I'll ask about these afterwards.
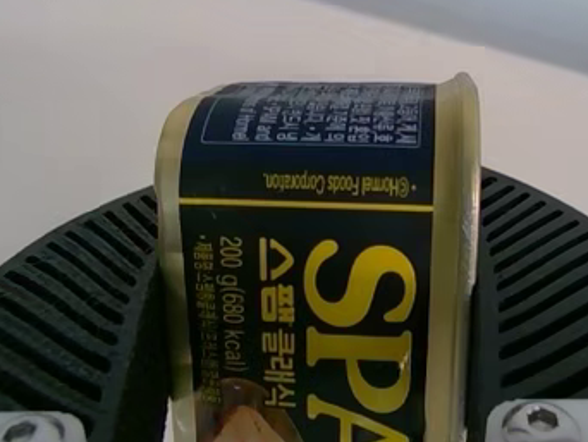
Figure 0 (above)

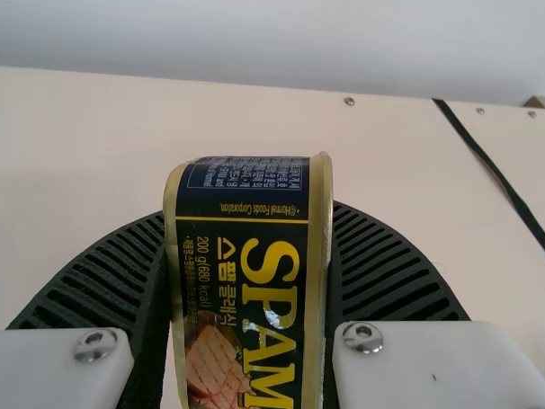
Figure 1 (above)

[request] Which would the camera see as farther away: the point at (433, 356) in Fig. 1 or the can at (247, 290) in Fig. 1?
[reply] The can at (247, 290) in Fig. 1
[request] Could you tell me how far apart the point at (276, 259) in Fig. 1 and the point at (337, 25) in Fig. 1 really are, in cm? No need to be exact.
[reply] 42 cm
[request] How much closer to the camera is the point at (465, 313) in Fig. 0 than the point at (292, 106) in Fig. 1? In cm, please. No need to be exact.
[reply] 32 cm
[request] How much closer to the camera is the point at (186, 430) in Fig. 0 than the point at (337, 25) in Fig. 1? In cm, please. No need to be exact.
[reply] 32 cm
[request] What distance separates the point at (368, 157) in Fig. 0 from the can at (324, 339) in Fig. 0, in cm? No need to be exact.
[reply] 3 cm
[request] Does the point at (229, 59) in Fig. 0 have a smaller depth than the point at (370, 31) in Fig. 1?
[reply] Yes
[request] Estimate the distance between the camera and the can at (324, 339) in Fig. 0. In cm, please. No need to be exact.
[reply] 11 cm
